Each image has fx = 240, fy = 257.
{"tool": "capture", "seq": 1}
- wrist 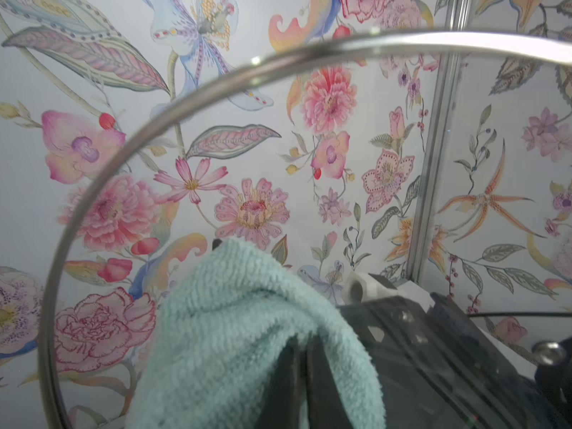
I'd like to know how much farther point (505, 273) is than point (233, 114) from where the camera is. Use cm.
11.9 centimeters
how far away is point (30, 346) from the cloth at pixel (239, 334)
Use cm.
48.8 centimeters
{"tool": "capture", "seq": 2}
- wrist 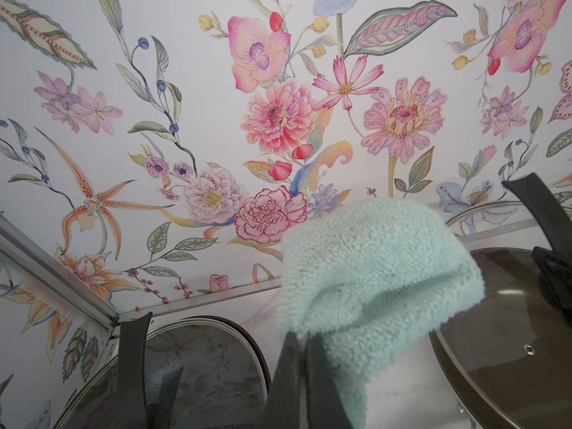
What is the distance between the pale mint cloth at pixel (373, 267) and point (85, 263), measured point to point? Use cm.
61.7 centimeters
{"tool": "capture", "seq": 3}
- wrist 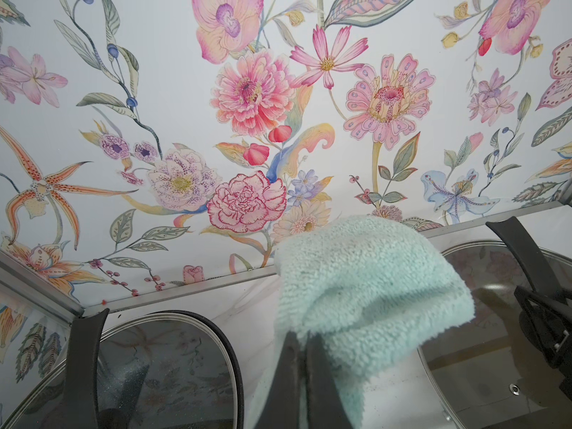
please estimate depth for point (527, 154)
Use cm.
47.1 centimeters
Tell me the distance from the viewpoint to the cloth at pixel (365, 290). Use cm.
10.2 centimeters
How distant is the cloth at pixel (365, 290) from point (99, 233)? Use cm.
52.5 centimeters
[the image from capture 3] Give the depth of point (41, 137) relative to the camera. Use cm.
35.6 centimeters
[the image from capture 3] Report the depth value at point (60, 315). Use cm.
55.2 centimeters
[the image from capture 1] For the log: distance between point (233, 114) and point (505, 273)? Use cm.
66.8 centimeters
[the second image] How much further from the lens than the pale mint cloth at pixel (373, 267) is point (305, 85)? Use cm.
25.4 centimeters
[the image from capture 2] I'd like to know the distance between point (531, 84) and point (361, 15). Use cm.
32.7 centimeters
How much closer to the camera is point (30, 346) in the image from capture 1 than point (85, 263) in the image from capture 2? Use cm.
14.3 centimeters
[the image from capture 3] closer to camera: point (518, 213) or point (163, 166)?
point (163, 166)
